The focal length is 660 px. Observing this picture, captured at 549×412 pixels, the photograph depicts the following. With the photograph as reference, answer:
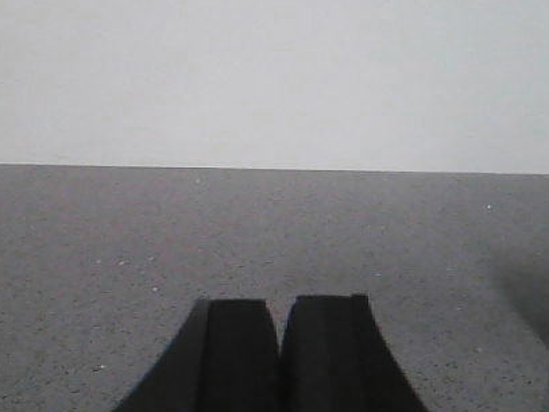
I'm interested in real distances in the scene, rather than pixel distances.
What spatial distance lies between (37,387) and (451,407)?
208 mm

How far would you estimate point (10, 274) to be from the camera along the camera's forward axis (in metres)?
0.478

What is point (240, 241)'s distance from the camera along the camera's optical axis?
1.788 ft

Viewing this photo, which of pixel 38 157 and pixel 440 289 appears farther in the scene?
pixel 38 157

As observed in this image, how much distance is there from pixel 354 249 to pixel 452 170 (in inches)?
10.22

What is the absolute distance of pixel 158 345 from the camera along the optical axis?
15.14 inches

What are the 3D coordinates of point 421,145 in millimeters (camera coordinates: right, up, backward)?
(162, 67, -730)

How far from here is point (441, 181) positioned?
69.7 cm

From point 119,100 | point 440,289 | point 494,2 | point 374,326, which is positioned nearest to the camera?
point 374,326

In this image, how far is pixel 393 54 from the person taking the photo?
70.1cm

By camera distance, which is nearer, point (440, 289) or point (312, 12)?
point (440, 289)

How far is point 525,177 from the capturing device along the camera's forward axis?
716 millimetres

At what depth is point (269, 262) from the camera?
1.638 feet

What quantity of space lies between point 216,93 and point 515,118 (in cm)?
32.6

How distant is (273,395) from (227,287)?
371 millimetres

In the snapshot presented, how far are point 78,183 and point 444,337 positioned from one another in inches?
17.10

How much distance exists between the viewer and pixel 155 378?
8.9cm

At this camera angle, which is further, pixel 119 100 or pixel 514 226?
pixel 119 100

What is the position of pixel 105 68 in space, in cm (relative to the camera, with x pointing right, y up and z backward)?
(-18.4, 15.0, -72.1)

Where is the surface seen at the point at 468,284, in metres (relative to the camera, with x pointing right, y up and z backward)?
(0.136, -0.055, -0.468)

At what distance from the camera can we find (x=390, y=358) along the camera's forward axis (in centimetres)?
9.6

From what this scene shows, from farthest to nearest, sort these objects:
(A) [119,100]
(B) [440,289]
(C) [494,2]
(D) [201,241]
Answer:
(A) [119,100] > (C) [494,2] > (D) [201,241] > (B) [440,289]

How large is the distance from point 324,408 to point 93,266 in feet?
1.414
